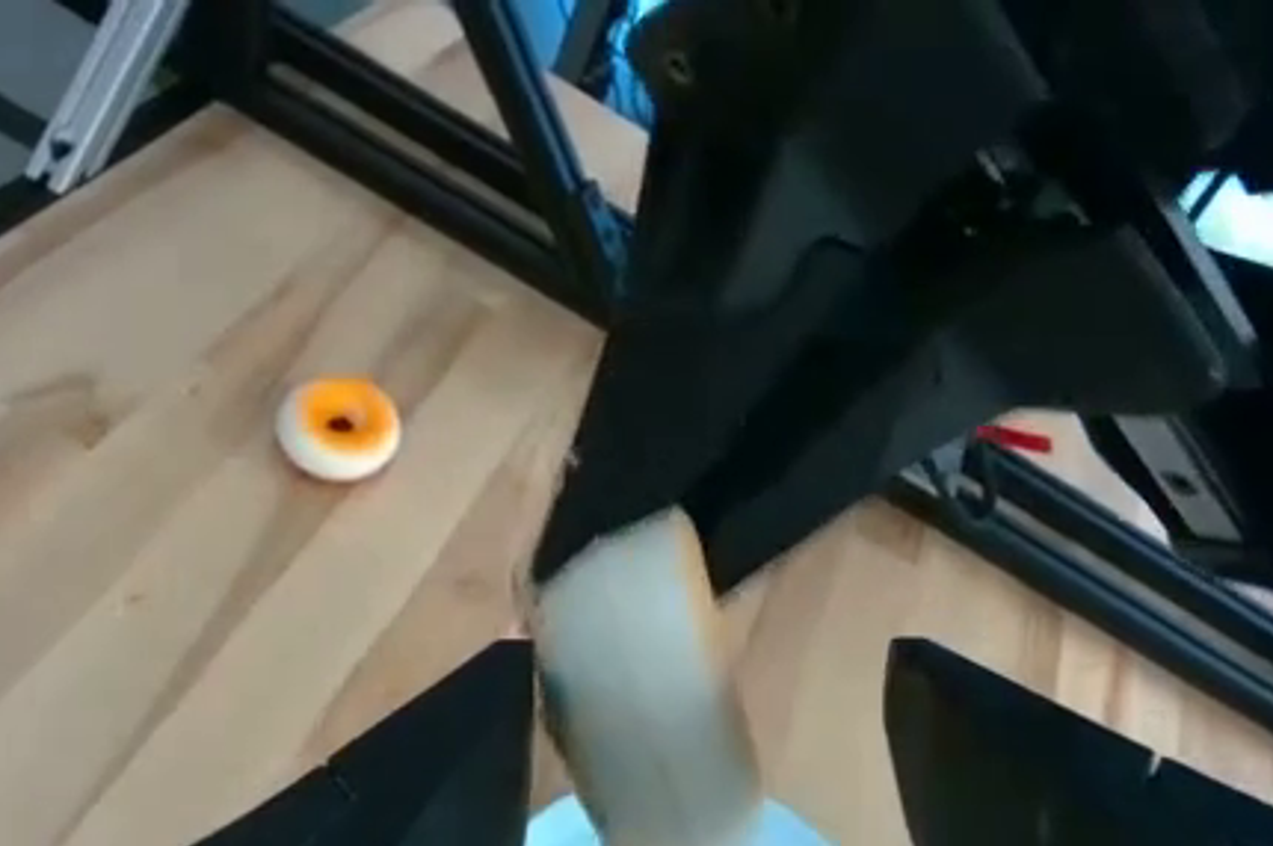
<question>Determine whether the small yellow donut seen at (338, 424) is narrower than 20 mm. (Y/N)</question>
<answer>N</answer>
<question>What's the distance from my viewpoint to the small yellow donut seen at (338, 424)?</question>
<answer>Around 409 mm</answer>
